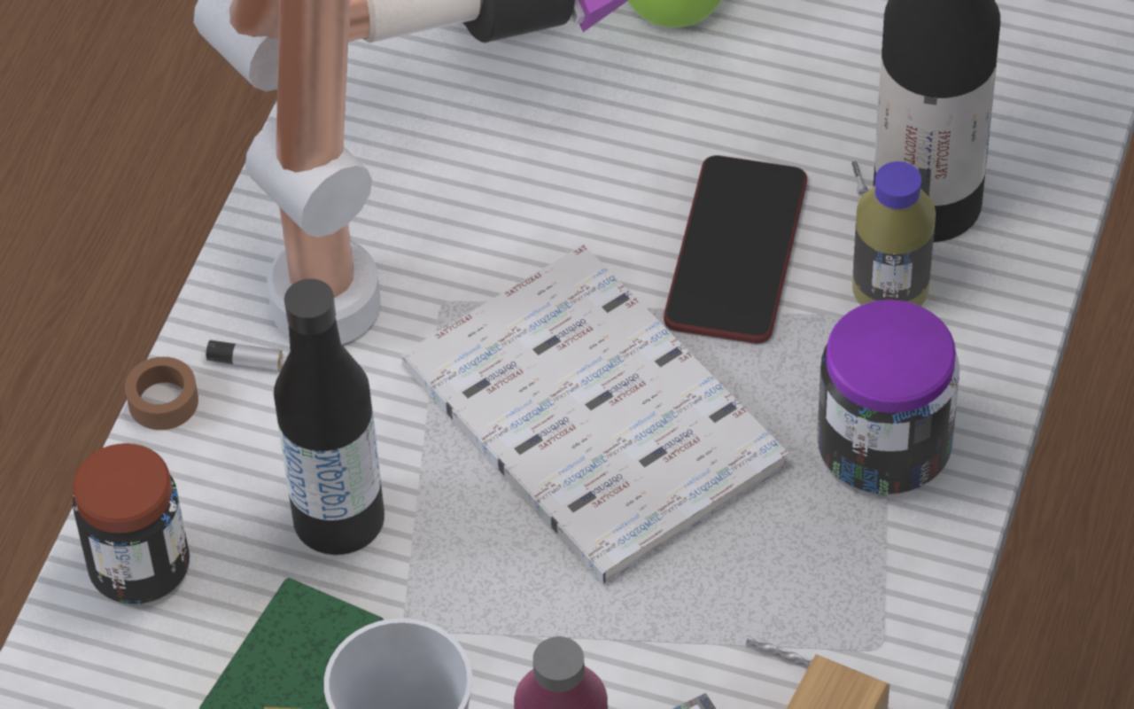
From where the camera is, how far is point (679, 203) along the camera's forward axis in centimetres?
249.5

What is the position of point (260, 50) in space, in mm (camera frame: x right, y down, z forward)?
(-196, -194, 2302)

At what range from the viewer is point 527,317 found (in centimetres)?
242.0

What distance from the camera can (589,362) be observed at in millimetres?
2396

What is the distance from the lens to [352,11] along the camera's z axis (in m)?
2.337

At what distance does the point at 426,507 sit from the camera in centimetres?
234.5

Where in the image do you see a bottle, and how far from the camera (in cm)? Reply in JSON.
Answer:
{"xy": [894, 237], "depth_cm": 236.5}

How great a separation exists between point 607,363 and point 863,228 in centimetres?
19.2

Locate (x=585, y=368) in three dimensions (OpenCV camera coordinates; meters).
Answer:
(0.012, 0.009, 2.393)

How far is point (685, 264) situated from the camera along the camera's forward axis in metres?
2.451

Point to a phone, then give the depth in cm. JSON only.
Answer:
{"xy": [735, 249], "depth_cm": 245.8}

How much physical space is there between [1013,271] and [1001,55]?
19.7 centimetres

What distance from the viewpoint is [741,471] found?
2.340 meters

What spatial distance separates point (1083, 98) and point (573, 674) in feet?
2.260

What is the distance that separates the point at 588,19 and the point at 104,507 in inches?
18.20

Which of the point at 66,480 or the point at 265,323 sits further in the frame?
the point at 66,480

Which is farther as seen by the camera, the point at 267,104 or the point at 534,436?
the point at 267,104

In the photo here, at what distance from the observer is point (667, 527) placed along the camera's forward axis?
231.4 centimetres

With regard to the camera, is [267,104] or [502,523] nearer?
[502,523]
